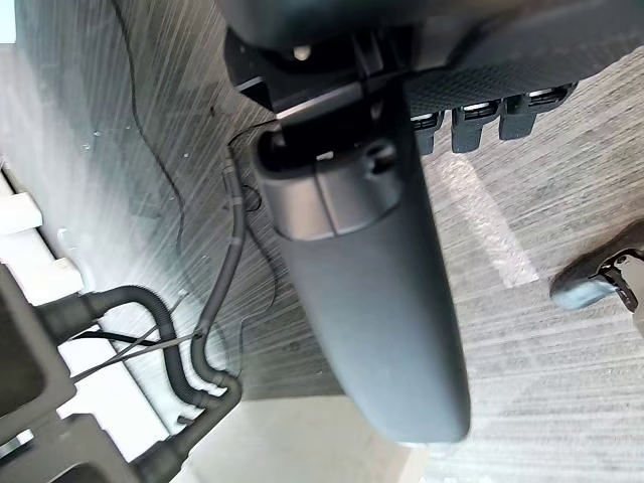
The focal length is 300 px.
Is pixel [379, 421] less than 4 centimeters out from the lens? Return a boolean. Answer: False
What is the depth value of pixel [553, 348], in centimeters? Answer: 61.1 centimeters.
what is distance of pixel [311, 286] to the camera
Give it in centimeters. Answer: 5.5 centimeters.
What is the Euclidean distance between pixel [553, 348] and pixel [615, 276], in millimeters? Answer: 216 millimeters.
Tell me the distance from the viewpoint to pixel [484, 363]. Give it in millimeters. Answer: 681 millimeters.
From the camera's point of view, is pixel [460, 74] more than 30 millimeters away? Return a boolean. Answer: True
